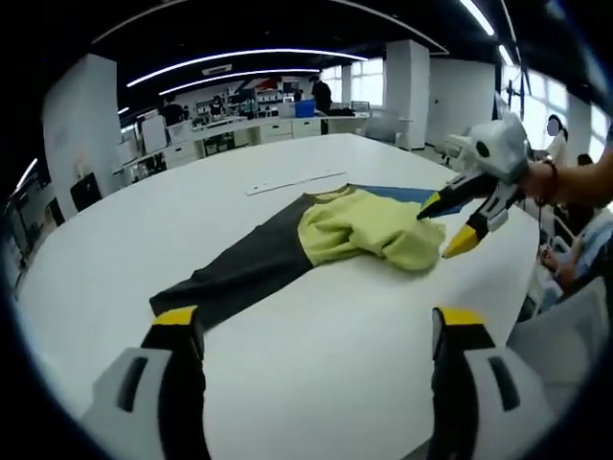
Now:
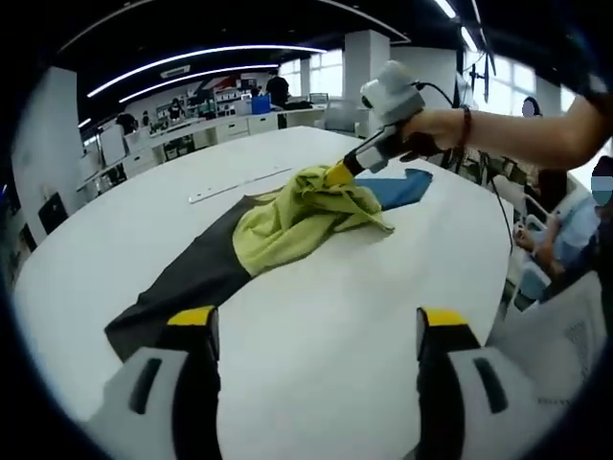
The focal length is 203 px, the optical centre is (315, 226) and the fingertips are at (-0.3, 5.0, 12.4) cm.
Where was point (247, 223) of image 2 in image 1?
[310, 219]
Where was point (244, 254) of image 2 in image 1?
[308, 246]
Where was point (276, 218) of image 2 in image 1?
[338, 217]
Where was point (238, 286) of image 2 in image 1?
[300, 273]
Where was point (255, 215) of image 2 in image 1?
[317, 211]
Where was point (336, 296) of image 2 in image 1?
[389, 290]
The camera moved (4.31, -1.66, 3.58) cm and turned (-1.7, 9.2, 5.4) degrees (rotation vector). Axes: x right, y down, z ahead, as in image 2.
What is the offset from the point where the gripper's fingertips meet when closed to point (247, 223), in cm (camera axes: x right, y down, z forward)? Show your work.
In image 1: (310, 219)
Lens distortion: too large to triangulate
Depth by eye ≈ 32.7 cm
Right of the camera ≈ -11.4 cm
Down from the camera ≈ -0.4 cm
From the fingertips = (right, down, depth) − fingertips = (-11.4, -0.4, 32.7) − (-0.3, 5.0, 12.4) = (-11.1, -5.4, 20.3) cm
Between the fingers? no
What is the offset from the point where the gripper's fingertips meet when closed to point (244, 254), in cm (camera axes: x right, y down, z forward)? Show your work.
In image 1: (308, 246)
Lens distortion: too large to triangulate
Depth by eye ≈ 27.3 cm
Right of the camera ≈ -10.1 cm
Down from the camera ≈ 4.0 cm
From the fingertips = (right, down, depth) − fingertips = (-10.1, 4.0, 27.3) − (-0.3, 5.0, 12.4) = (-9.8, -1.0, 14.9) cm
Between the fingers? no
